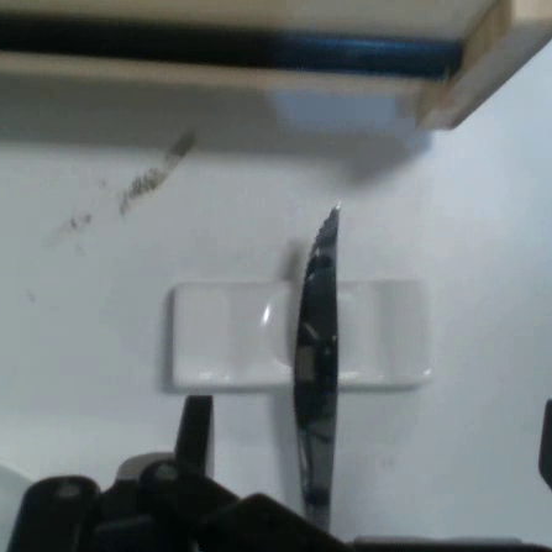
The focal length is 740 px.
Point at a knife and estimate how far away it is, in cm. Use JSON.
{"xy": [317, 324], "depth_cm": 27.8}
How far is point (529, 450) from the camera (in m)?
0.29
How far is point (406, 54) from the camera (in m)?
0.24
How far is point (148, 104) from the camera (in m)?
0.30
